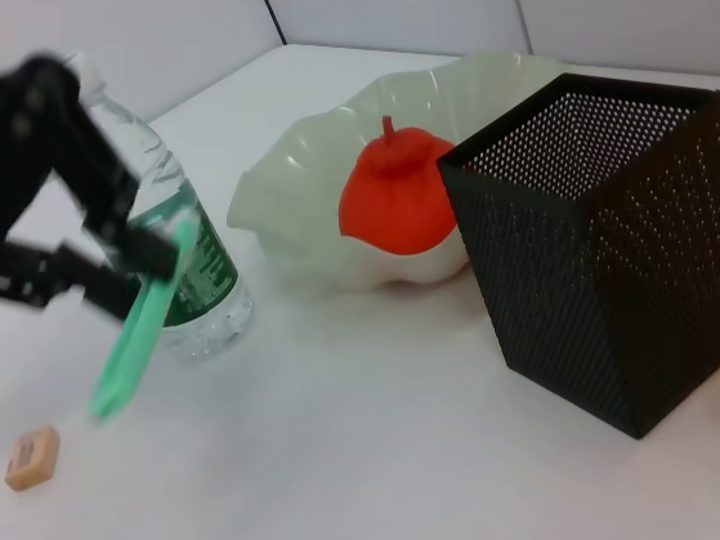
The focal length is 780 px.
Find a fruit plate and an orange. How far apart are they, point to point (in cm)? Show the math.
Fruit plate: at (302, 199), depth ≈ 51.3 cm
Orange: at (399, 192), depth ≈ 40.8 cm
Gap across the image ≈ 5.3 cm
Depth gap = 51.3 − 40.8 = 10.5 cm
Total distance = √(gap across the image² + depth gap²) = √(5.3² + 10.5²) = 11.8 cm
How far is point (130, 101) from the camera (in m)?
0.867
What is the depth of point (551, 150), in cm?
32.5
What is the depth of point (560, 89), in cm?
32.1
